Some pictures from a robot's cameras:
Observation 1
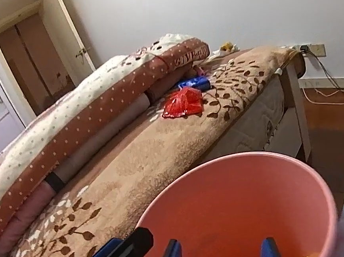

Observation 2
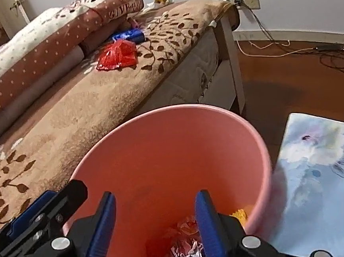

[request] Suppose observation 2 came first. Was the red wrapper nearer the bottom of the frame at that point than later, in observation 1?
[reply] No.
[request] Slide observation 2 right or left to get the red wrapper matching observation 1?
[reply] Right.
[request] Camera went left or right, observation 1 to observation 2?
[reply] Right.
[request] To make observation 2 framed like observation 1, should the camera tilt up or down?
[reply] Up.
